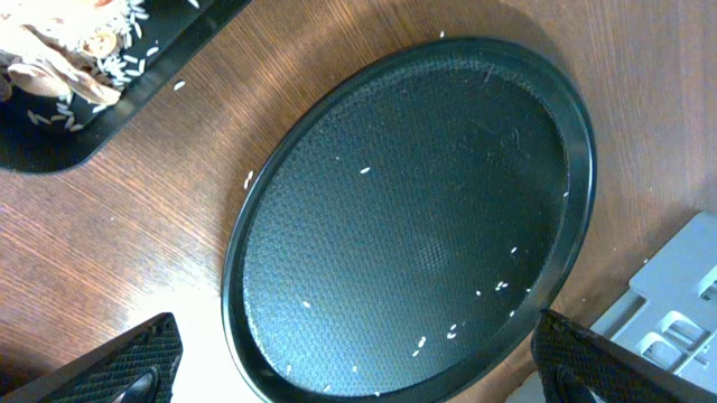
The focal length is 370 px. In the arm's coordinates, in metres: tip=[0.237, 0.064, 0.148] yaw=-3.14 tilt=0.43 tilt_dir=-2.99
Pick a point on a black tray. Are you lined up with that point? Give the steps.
Black tray: pixel (40, 150)
Where the gripper would land: (260, 174)
Offset right in the picture ≈ -0.099 m
Offset up in the picture ≈ 0.024 m
Picture right, in the arm's axes = (cos(yaw), sin(yaw)) = (cos(-3.14), sin(-3.14)) = (-1.000, -0.002)
Picture up, in the arm's axes = (-sin(yaw), cos(yaw)) = (0.002, -1.000)
Move = offset right × picture right + offset up × picture up = -0.099 × (-1.000, -0.002) + 0.024 × (0.002, -1.000) = (0.099, -0.024) m
Target = tip + move = (0.237, 0.064) + (0.099, -0.024) = (0.336, 0.040) m
Length of the move = √(0.099² + (-0.024)²) = 0.102 m
Lined up (within 0.02 m)? 0.102 ≥ 0.02, so no
